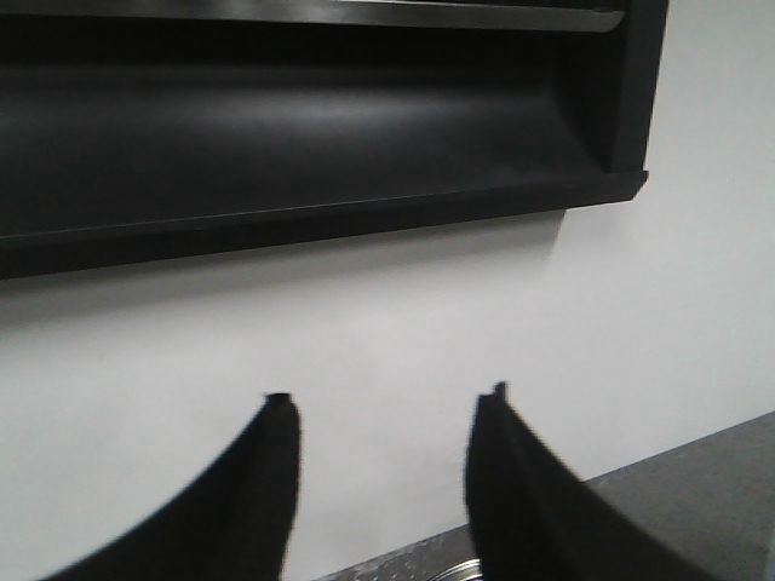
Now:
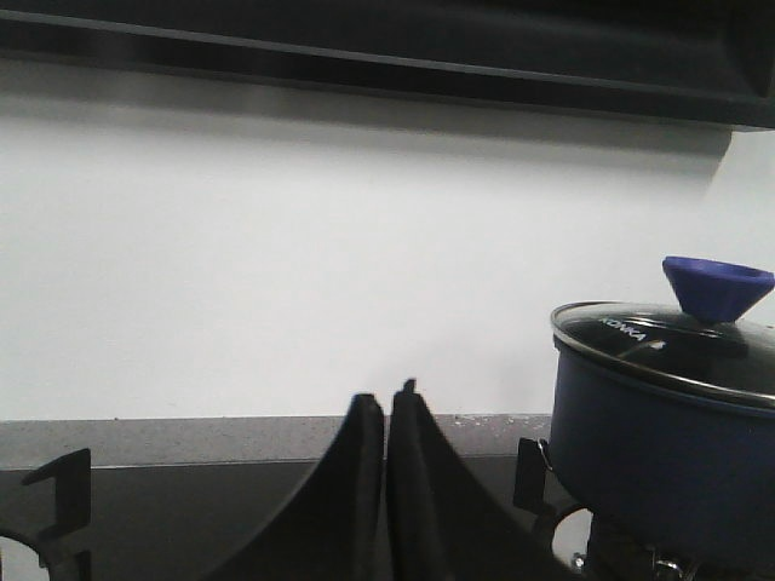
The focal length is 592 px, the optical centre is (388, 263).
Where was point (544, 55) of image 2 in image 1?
[323, 162]
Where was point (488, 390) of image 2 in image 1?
[325, 550]
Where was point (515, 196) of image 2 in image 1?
[320, 325]
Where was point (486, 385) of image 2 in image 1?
[321, 546]
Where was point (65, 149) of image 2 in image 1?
out of view
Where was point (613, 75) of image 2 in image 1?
[421, 173]
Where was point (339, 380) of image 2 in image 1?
out of view
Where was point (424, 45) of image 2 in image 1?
[128, 188]
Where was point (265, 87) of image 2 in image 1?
out of view
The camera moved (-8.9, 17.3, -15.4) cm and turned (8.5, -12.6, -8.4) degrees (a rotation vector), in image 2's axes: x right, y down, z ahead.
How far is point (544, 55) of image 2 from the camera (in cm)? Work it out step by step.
In image 1: (323, 162)
Lens distortion: small
Without the rotation = (323, 162) rotated by (-8.5, 12.6, 8.4) degrees = (462, 252)
Parallax in y = 252 − 55 = 197 px
Pixels from centre = 252 − 263 = -11 px
Depth = (focal length × move down − pixels from centre × move ahead) / parallax = (592 × 17.3 − (-11) × (-15.4)) / 197 = (10241.6 − 169.4) / 197 = 10072.2 / 197 = 51.1 cm
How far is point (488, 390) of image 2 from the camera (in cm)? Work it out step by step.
In image 1: (325, 550)
Lens distortion: small
Without the rotation = (325, 550) rotated by (-8.5, 12.6, 8.4) degrees = (404, 661)
Parallax in y = 661 − 390 = 271 px
Pixels from centre = 661 − 263 = 398 px
Depth = (focal length × move down − pixels from centre × move ahead) / parallax = (592 × 17.3 − 398 × (-15.4)) / 271 = (10241.6 − (-6129.2)) / 271 = 16370.8 / 271 = 60.4 cm
